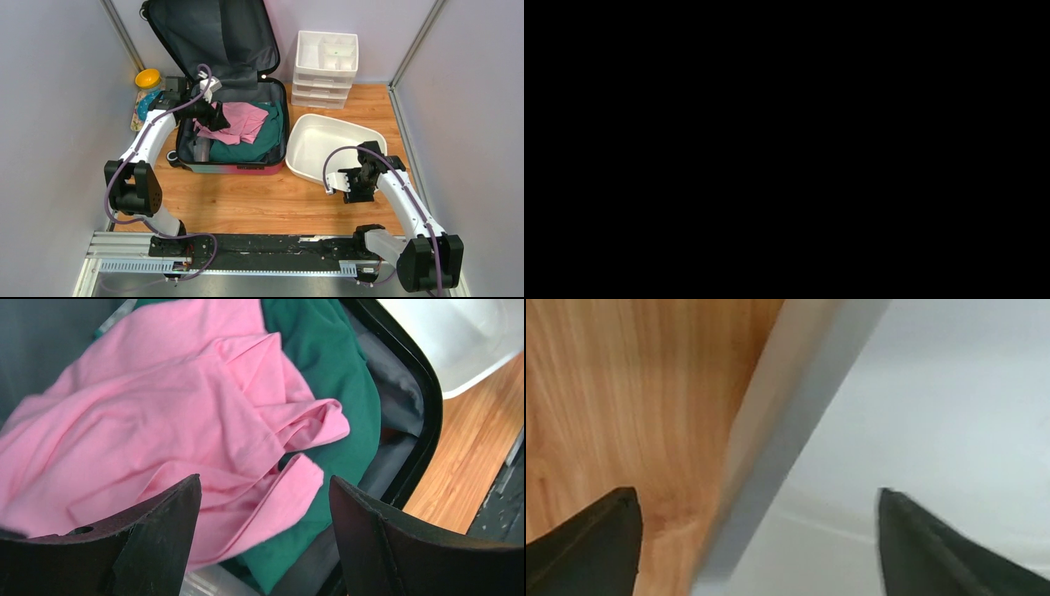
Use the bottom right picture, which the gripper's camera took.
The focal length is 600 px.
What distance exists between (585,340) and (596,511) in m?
0.084

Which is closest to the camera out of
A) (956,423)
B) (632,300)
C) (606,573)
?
(606,573)

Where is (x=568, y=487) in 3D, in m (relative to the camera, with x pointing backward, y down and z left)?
(-0.227, 0.015, 0.084)

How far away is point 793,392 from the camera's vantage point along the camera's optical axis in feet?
0.369

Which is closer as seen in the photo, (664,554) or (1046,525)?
(664,554)

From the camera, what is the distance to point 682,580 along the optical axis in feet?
0.916

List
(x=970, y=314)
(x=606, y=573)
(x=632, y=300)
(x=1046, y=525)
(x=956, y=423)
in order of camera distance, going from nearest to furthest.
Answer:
(x=606, y=573) < (x=632, y=300) < (x=970, y=314) < (x=956, y=423) < (x=1046, y=525)

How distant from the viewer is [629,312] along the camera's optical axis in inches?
7.19

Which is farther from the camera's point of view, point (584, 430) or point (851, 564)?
point (851, 564)

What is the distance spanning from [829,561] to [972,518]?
83 mm

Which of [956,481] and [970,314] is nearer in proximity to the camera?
[970,314]

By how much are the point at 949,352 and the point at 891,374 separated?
0.022m

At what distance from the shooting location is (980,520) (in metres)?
0.289

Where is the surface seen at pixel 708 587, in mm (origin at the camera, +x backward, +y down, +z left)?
(-150, 35, 20)

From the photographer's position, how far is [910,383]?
8.78 inches

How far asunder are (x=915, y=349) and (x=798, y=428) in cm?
10.9

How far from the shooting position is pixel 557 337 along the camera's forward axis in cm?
18.4

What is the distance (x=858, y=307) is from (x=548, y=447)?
150mm

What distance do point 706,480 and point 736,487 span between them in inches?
4.24

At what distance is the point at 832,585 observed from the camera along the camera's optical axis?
23.7 cm

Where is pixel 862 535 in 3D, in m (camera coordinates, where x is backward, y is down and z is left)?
(-0.261, 0.037, -0.031)

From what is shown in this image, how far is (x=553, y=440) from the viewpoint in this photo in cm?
21.1

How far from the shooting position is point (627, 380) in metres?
0.199
